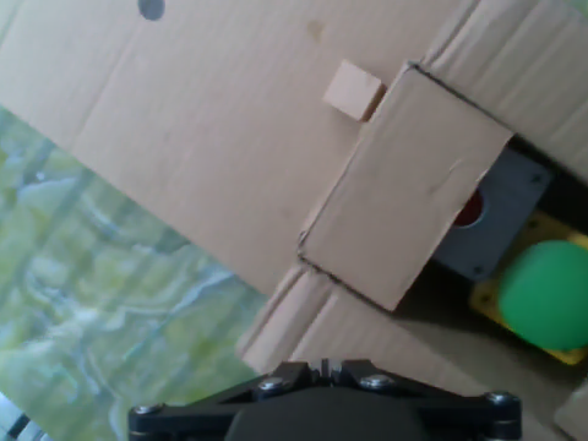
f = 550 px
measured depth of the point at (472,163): 225 millimeters
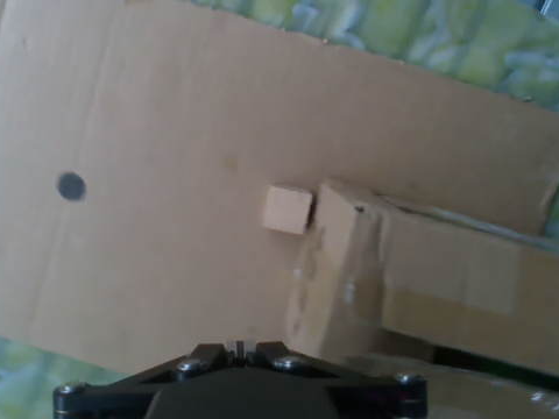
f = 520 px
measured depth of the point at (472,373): 249 millimeters
